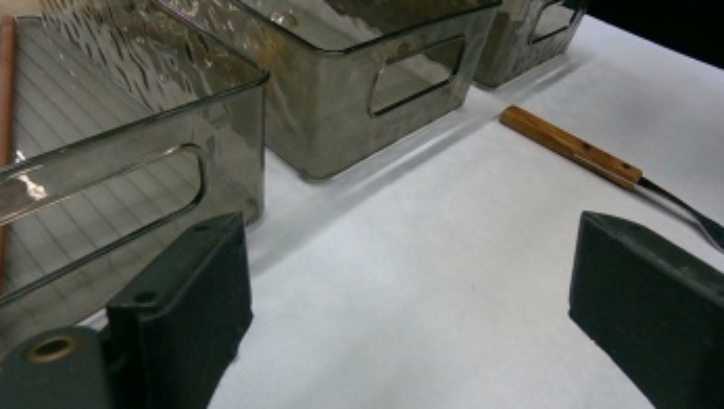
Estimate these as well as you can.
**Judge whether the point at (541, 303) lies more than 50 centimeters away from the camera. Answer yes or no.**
No.

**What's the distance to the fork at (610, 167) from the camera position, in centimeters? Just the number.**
28.3

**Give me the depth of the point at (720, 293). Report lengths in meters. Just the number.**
0.066

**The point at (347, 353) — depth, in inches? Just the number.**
7.0

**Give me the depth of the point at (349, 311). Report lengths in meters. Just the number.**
0.192

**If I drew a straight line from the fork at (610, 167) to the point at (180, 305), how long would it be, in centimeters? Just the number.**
28.6

